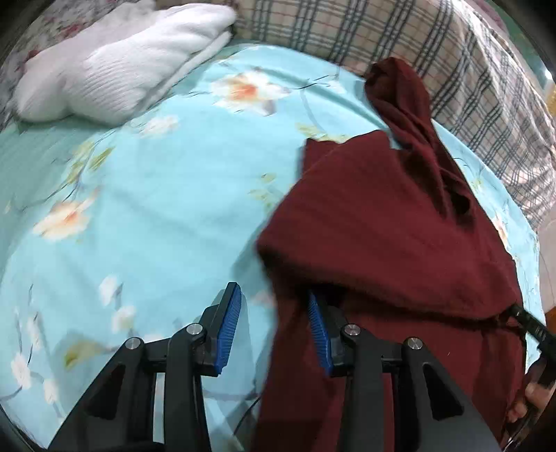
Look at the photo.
depth from camera for the surface at [196, 315]
(Unit: centimetres) Answer: 11.0 centimeters
Depth of the surface at [177, 195] from the viewer, in centimetres? Answer: 14.0 centimeters
What's the distance to the surface at [368, 77] from the camera position, in centimetres? Answer: 27.8 centimeters
Range to the surface at [370, 238], in centimetres? Answer: 12.7 centimeters
What distance is the surface at [92, 276] from the camera at, in centimetres? Answer: 9.6 centimeters
Estimate depth: the surface at [156, 217]. (Unit: centimetres) Answer: 12.8 centimeters
How far does the surface at [246, 130] lie from the point of view of this shot, in centimetres? Answer: 19.6 centimeters
